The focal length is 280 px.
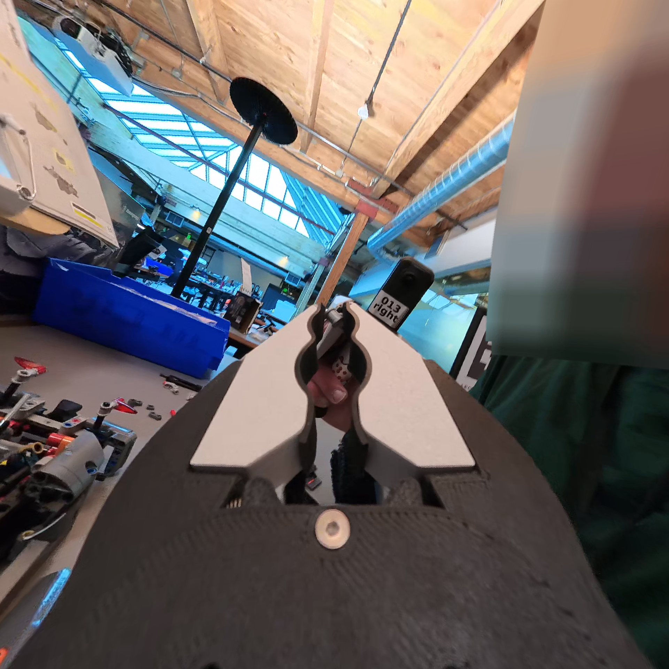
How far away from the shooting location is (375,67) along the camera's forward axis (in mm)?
2730

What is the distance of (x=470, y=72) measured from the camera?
2119mm

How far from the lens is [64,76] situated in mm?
4618

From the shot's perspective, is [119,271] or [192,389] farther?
[119,271]

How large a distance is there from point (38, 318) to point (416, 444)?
0.614m

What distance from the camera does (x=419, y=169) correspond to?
3.776 m

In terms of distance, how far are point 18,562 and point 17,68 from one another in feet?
1.438

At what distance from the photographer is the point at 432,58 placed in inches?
95.13

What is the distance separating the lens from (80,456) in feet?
0.570

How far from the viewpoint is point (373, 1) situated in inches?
87.67

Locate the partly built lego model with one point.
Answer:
(54, 456)

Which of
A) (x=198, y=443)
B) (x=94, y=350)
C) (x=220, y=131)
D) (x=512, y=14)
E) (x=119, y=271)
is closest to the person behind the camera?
(x=198, y=443)

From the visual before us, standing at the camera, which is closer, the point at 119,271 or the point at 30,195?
the point at 30,195

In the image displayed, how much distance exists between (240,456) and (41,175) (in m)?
0.367

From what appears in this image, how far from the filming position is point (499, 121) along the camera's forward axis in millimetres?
2667

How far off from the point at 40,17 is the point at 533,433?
6152 mm

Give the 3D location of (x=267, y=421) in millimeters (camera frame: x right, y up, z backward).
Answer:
(-17, -23, -73)

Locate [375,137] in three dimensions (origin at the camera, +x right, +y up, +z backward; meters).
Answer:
(0.524, 2.544, -3.625)
